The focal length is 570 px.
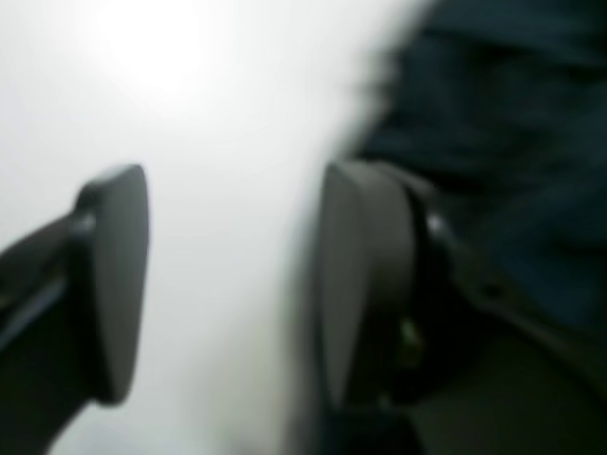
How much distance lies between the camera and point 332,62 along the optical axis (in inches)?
8.74

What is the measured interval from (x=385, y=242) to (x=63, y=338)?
5.2 cm

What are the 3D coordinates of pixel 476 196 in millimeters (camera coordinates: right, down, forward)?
(58, -10, 202)

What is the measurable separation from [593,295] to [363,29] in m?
0.127

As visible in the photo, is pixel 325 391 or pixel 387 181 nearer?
pixel 387 181

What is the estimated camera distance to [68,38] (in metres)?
0.197

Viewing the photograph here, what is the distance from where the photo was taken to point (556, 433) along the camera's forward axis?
0.069 meters

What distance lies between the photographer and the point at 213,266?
19.5cm

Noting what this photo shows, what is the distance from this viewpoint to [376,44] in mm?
228

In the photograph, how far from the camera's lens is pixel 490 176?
203 millimetres

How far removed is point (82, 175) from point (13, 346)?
12.7cm

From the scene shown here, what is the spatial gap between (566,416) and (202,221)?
14.7 centimetres

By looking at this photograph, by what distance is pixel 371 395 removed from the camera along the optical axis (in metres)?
0.099

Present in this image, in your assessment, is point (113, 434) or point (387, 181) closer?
point (387, 181)

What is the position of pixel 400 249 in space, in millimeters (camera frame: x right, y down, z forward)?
(15, 3, 90)

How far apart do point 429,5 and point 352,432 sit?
168 mm

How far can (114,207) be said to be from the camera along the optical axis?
0.320ft

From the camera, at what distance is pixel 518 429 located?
0.075 metres

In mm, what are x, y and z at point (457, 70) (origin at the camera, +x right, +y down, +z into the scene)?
(54, -56, 212)

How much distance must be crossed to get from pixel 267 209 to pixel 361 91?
0.197ft
